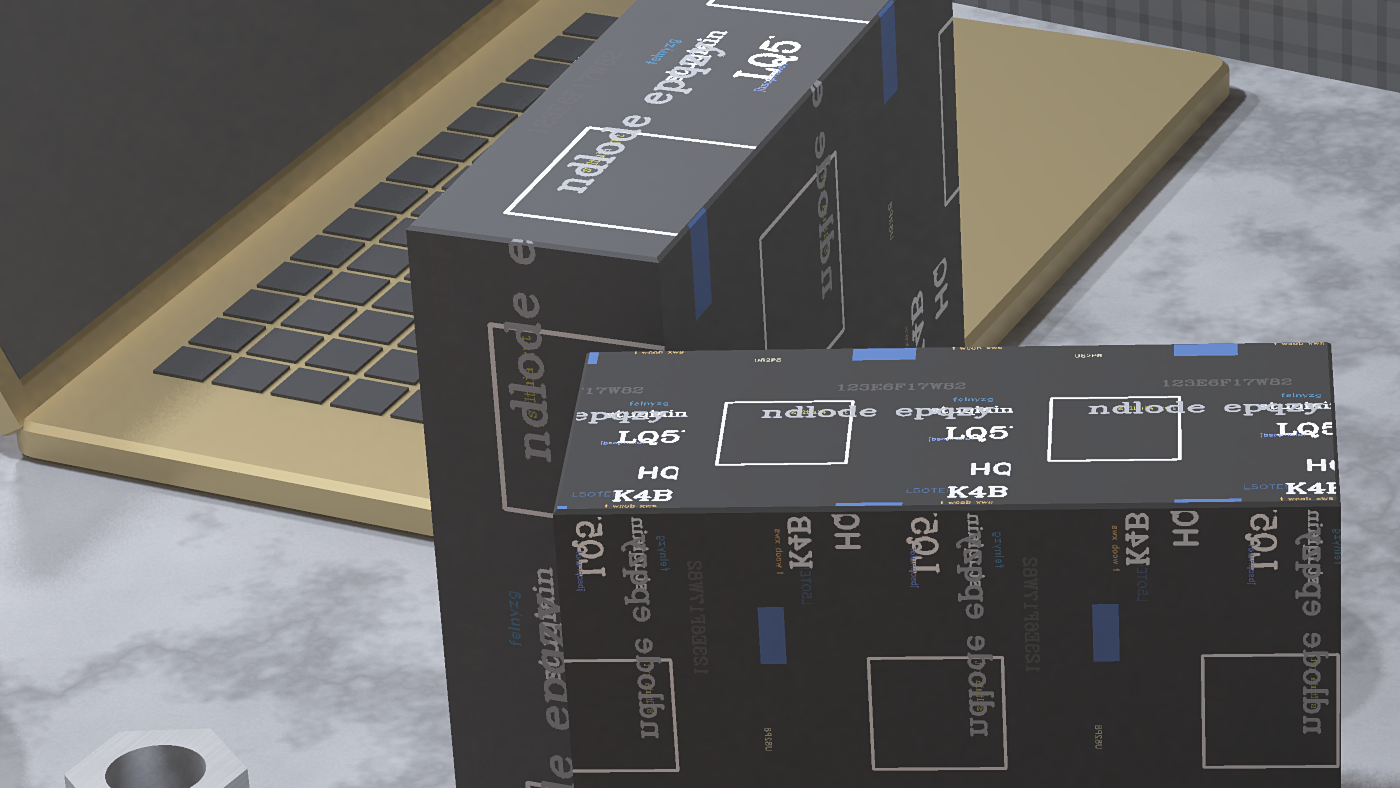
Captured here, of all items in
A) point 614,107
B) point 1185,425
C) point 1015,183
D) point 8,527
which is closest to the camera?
point 1185,425

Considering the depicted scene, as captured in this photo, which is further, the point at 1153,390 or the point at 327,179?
the point at 327,179

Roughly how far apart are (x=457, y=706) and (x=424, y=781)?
160 mm

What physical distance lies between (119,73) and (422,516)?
0.20m

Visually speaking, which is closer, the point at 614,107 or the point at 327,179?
the point at 614,107

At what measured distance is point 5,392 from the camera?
145.5 cm

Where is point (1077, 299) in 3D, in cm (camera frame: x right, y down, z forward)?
(10.8, -2.7, 151.4)

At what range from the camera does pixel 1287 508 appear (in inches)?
38.72

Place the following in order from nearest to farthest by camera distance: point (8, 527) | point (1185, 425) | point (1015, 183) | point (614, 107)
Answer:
point (1185, 425) < point (614, 107) < point (8, 527) < point (1015, 183)

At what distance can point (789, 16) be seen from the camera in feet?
3.86

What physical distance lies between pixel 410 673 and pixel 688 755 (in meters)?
0.34

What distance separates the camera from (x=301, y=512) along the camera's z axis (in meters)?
1.43

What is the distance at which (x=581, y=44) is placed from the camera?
5.450ft

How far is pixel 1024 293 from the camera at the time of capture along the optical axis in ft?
4.92

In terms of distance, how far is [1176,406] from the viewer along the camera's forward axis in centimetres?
101.9

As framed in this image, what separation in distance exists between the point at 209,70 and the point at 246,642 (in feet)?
0.83

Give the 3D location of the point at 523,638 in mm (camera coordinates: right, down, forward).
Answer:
(-38, 52, 1128)

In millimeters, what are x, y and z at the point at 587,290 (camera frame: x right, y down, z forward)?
(-23, -21, 1081)

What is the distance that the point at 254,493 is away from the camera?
1.43 m

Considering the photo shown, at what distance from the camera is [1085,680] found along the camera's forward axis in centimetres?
100.4

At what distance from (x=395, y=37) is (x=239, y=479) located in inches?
9.66

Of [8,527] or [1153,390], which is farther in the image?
[8,527]

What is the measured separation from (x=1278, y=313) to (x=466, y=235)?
18.25 inches
